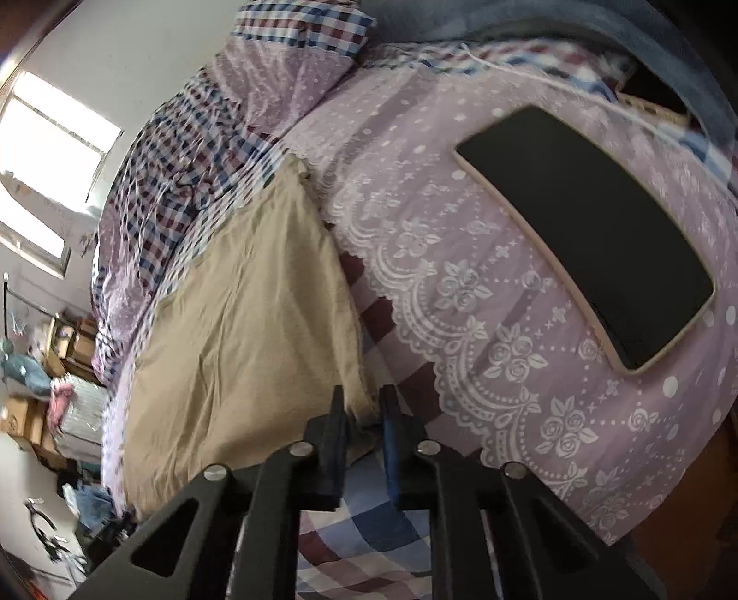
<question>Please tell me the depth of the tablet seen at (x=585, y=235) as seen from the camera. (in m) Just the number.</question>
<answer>0.097</answer>
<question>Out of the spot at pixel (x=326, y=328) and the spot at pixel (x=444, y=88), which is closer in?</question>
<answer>spot at pixel (x=326, y=328)</answer>
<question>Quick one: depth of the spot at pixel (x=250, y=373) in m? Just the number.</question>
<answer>0.163</answer>
